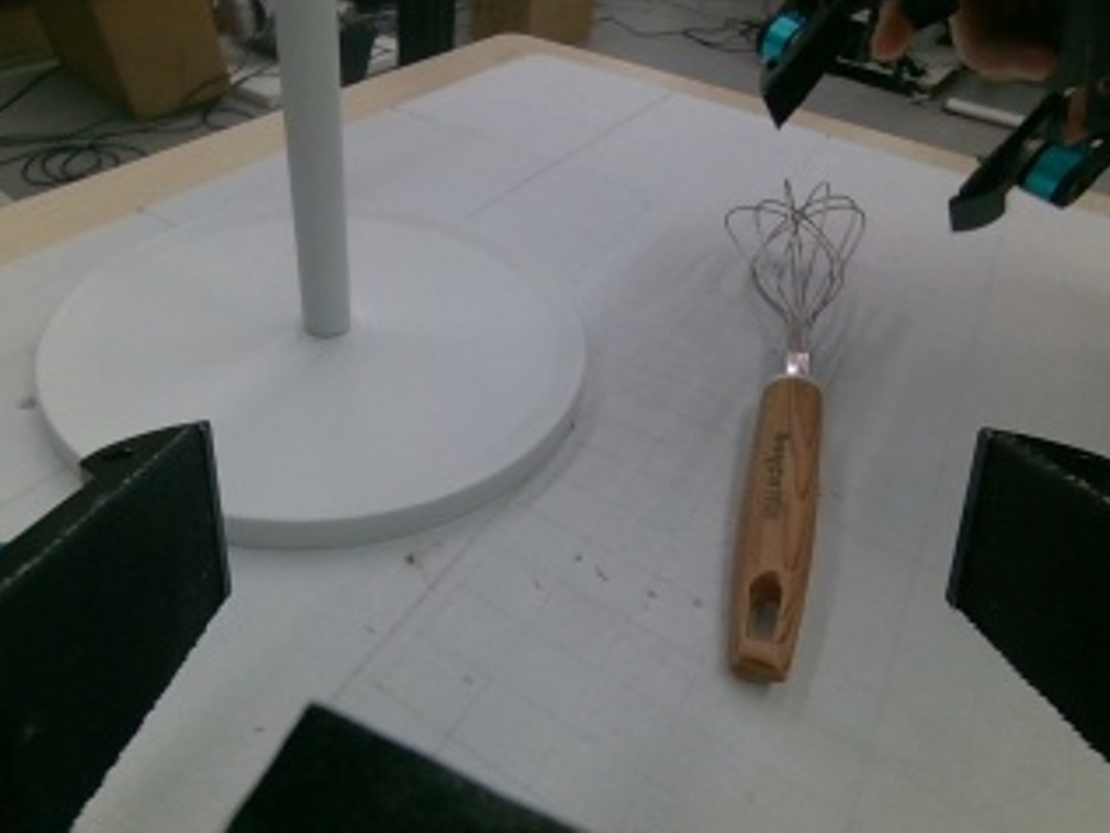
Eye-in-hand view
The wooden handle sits 24 centimetres from the camera.
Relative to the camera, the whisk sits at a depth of 43 centimetres.
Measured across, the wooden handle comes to 2 centimetres.
